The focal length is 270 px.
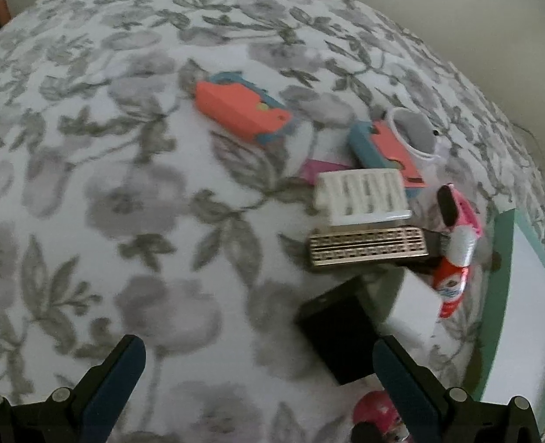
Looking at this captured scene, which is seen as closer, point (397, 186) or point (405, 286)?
point (405, 286)

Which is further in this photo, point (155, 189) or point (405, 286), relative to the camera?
point (155, 189)

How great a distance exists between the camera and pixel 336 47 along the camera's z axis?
0.826ft

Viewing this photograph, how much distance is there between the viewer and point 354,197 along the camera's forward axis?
0.16m

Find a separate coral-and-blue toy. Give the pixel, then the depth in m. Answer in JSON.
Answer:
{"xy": [244, 113], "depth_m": 0.169}

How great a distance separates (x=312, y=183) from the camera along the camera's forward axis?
0.18m

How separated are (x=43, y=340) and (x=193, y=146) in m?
0.17

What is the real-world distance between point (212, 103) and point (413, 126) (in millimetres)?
184

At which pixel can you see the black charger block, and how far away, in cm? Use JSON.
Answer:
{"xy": [340, 336], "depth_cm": 13.3}

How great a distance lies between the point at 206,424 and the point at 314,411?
6.8 centimetres

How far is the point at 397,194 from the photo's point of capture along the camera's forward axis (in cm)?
15.8

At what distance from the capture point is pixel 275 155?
0.18m

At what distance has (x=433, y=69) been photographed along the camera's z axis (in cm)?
29.6

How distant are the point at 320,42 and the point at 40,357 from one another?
0.38m

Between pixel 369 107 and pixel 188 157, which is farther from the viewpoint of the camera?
pixel 369 107

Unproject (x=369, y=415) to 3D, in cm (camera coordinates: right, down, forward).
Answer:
(6.0, 11.2, 12.2)

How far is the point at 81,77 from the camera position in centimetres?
18.1

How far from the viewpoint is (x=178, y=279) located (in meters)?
0.15

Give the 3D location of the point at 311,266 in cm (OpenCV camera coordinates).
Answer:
(2.4, 2.7, 16.4)
